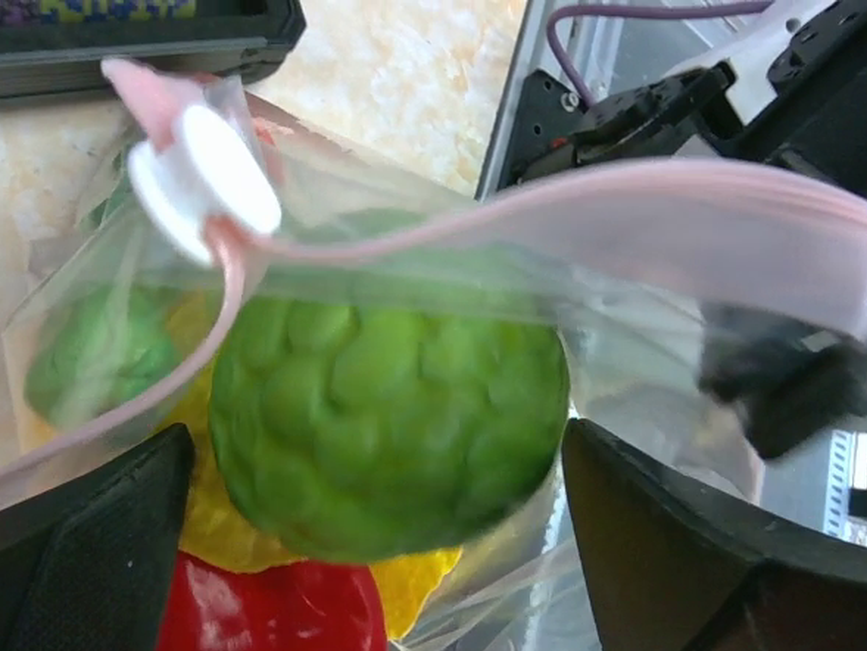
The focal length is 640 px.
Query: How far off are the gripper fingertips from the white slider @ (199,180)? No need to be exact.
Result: 8 cm
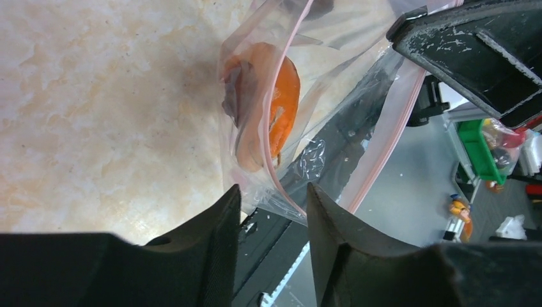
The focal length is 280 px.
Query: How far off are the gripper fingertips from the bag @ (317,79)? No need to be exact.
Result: 39 cm
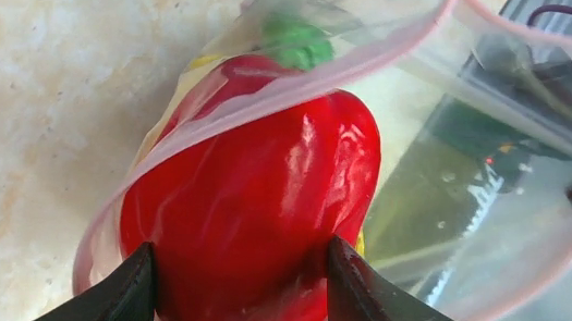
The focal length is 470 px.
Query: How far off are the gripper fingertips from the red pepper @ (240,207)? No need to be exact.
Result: 3 cm
